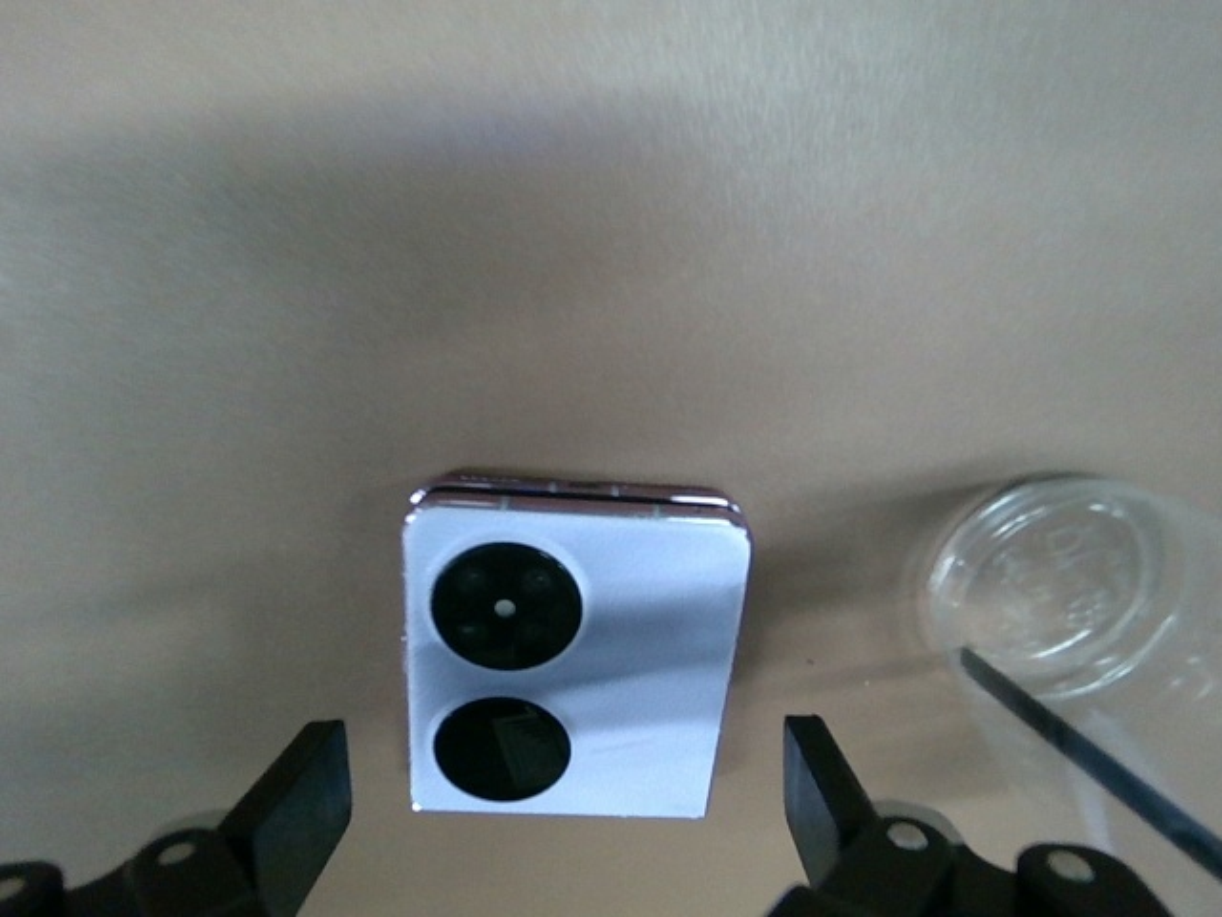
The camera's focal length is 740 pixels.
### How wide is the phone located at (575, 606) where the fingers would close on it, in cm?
7.3 cm

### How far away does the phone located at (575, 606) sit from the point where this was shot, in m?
The camera is 0.162 m from the phone located at (575, 606).

